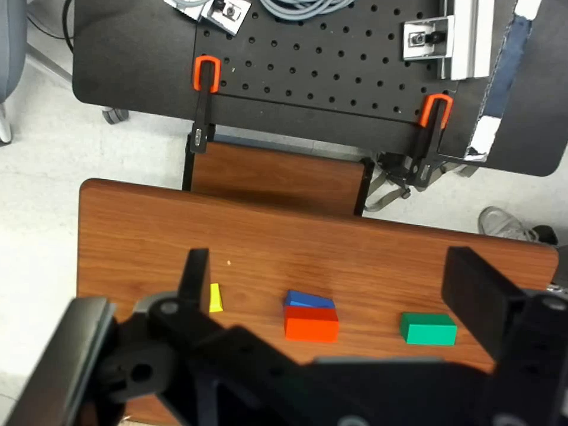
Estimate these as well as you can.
pixel of the orange block - (311, 324)
plain green rectangular block (x, y) - (428, 329)
distance from camera to the spot at (245, 373) - 8.2 centimetres
the black pegboard bench @ (327, 77) z-depth - 49.7 centimetres
depth to the spot at (349, 378) - 8.9 centimetres
